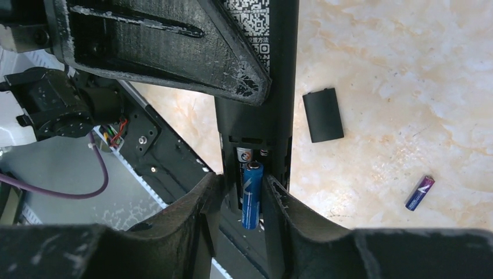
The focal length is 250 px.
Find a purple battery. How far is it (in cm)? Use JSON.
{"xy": [423, 187], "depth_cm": 28.2}
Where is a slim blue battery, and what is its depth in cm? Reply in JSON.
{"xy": [254, 168], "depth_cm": 13.4}
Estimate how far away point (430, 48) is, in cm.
25.8
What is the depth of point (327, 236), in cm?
6.2
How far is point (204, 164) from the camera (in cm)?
40.0
